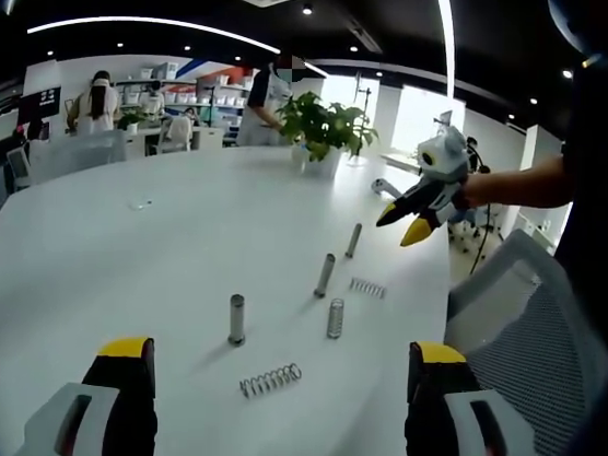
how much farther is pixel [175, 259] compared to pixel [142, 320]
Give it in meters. 0.103 metres
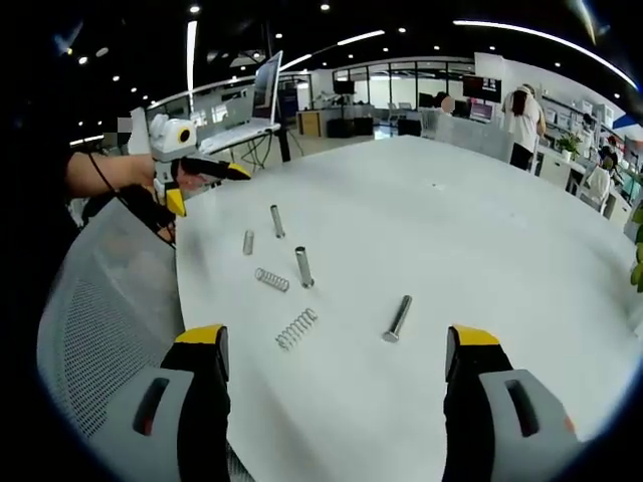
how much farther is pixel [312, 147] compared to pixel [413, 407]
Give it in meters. 3.866 metres
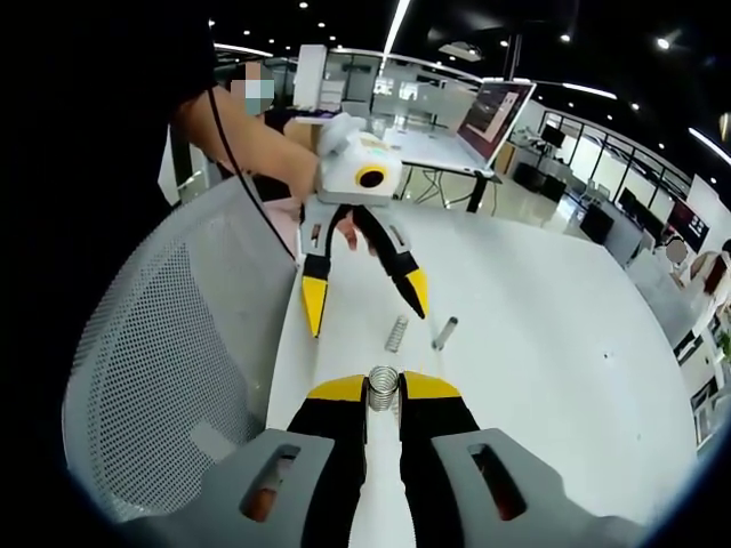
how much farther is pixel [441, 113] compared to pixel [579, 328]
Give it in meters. 3.755 metres
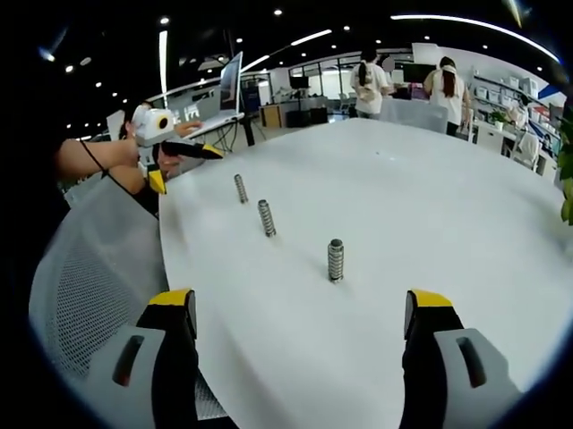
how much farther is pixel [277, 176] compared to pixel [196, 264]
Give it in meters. 0.212 metres
